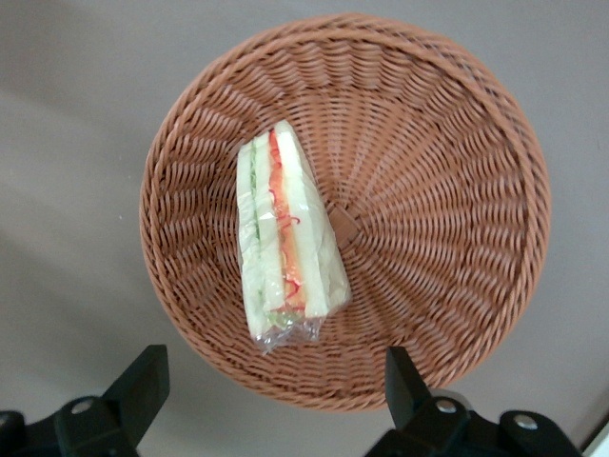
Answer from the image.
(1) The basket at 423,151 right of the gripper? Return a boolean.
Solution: True
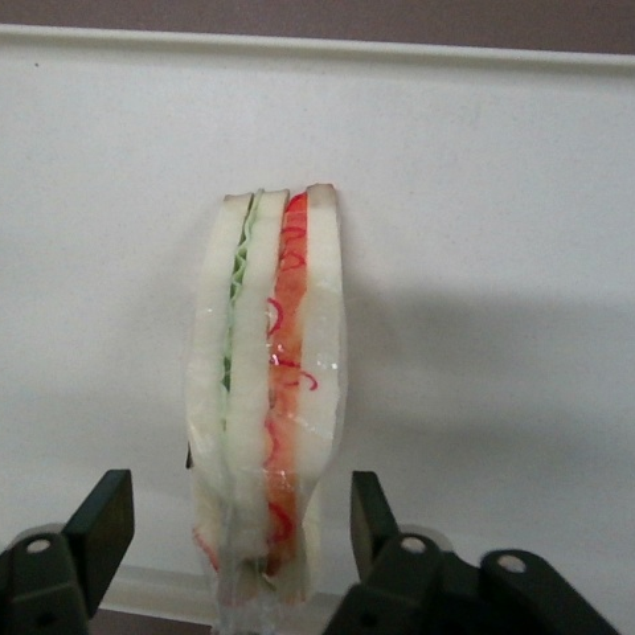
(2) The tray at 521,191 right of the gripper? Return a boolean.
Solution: True
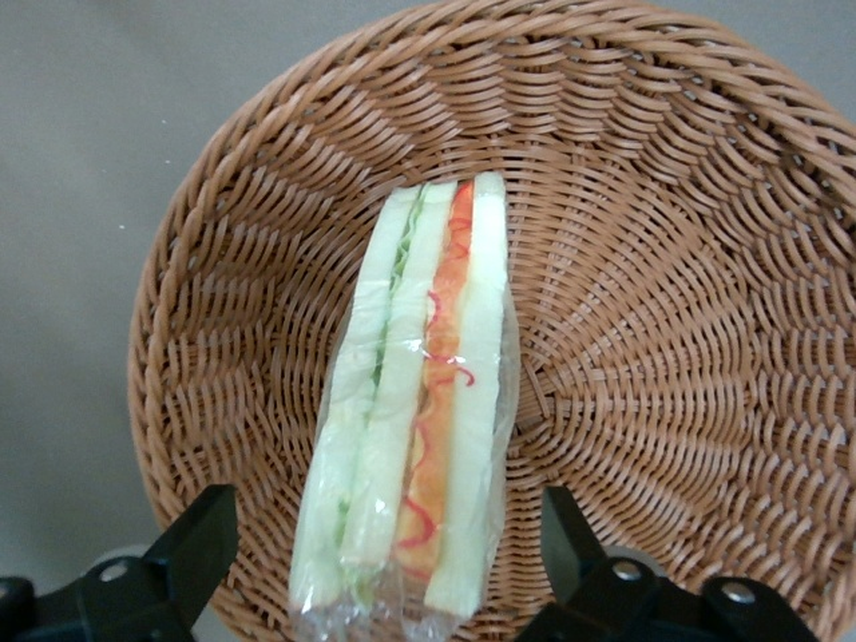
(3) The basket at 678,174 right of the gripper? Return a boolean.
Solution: True
